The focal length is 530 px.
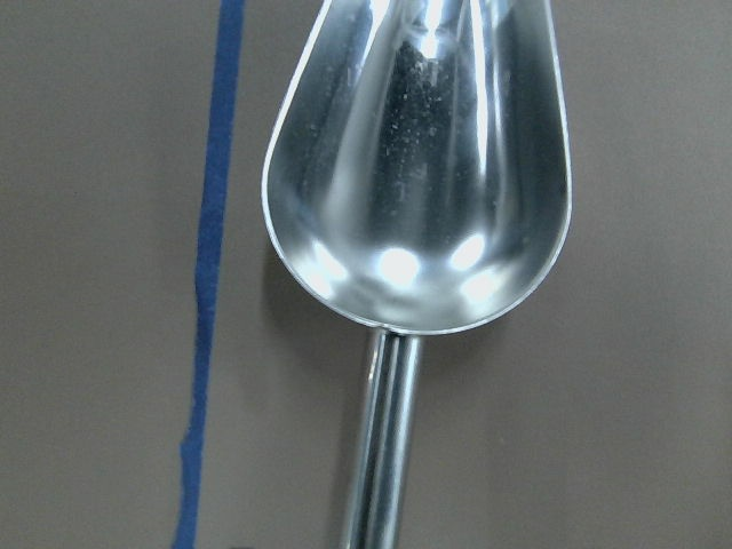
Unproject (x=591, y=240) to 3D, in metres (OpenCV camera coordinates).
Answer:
(0.089, -0.013, 0.210)

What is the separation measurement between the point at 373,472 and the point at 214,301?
9.0 cm

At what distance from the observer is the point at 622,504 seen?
0.687 ft

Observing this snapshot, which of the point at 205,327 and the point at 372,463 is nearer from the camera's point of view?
the point at 372,463

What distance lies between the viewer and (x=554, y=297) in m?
0.210

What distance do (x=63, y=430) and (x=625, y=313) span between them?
0.229 m

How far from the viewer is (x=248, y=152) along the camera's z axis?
8.31 inches

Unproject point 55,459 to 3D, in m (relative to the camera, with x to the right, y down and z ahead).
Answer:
(-0.125, 0.075, 0.211)

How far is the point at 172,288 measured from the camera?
8.31 inches

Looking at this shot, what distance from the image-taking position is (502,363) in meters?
0.210

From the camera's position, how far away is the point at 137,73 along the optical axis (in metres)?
0.212

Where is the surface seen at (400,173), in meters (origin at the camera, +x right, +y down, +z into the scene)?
(0.012, -0.037, 0.195)

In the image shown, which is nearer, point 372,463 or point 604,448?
point 372,463

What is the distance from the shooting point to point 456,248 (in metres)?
0.190

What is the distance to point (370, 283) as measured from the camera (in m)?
0.182

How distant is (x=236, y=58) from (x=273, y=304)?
0.326 feet

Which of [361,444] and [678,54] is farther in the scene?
[678,54]

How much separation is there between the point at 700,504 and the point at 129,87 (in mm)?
282

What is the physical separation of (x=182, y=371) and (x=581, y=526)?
0.558ft

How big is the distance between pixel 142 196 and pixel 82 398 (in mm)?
84

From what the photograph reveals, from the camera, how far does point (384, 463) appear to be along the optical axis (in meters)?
0.183
